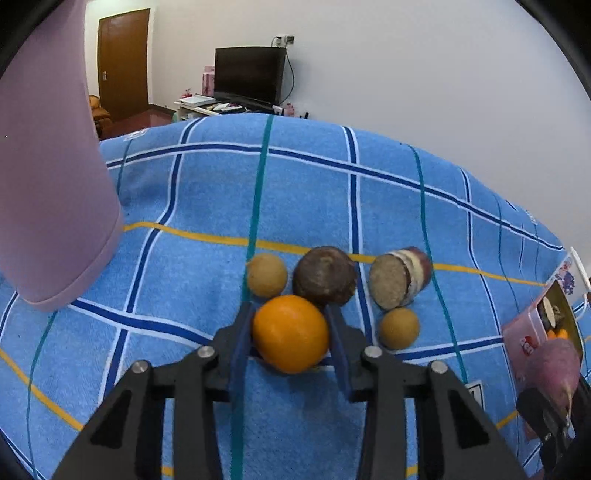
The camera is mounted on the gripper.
(1) Taking depth into account, what's the distance between point [331, 78] and point [413, 105]? (in metres) Round it. Answer in a sentence.
Solution: Point [413, 105] lies at a distance from point [331, 78] of about 0.53m.
(2) Looking at this photo, what's the depth of point [408, 276]? (in metres) Round it. Answer in a sentence.
Solution: Looking through the camera, point [408, 276] is about 0.12m away.
(3) Is point [413, 105] more distant from the camera than 0.61m? Reply YES or NO.
Solution: YES
(4) Please tell me the depth of point [475, 243] as seen from the camera. (in metres) Round it. Answer in a sentence.
Solution: Seen from the camera, point [475, 243] lies at a depth of 0.20m.
(5) Point [238, 292] from point [453, 153], distance? (in metres) Round it. Answer in a sentence.
Solution: Point [453, 153] lies at a distance from point [238, 292] of about 1.28m.
(6) So how far away from us is point [453, 153] in this picture? (in metres) Round it. Answer in a sentence.
Solution: From the viewpoint of this photo, point [453, 153] is 0.87m away.
(7) distance point [408, 276] and point [475, 243]
(in metres) Round it. Answer in a sentence.
Solution: The distance separating point [408, 276] and point [475, 243] is roughly 0.17m.
